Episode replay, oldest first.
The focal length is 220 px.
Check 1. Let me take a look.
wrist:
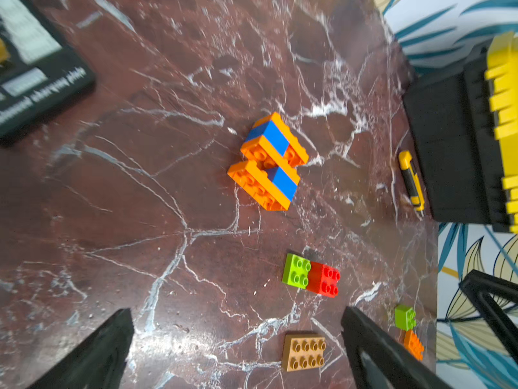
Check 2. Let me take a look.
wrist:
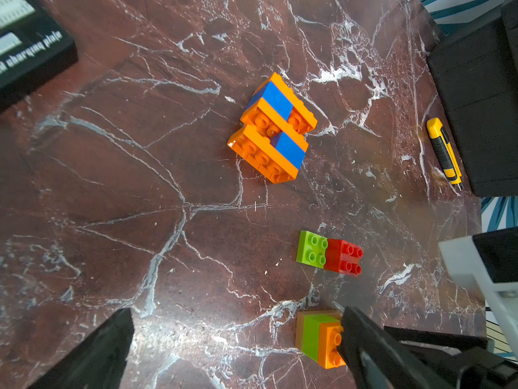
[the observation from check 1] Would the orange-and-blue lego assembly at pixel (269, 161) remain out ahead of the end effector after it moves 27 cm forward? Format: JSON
{"value": false}
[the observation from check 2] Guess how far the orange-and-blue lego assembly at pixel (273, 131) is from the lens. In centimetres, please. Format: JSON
{"value_cm": 20}
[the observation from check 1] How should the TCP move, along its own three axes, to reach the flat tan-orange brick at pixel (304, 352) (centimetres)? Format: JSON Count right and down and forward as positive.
{"right_cm": 8, "down_cm": 18, "forward_cm": 9}
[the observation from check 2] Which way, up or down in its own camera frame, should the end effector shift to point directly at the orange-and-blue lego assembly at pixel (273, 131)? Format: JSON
{"value": "up"}
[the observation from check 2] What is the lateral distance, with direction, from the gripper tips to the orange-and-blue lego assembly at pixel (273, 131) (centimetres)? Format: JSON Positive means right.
{"right_cm": 4}
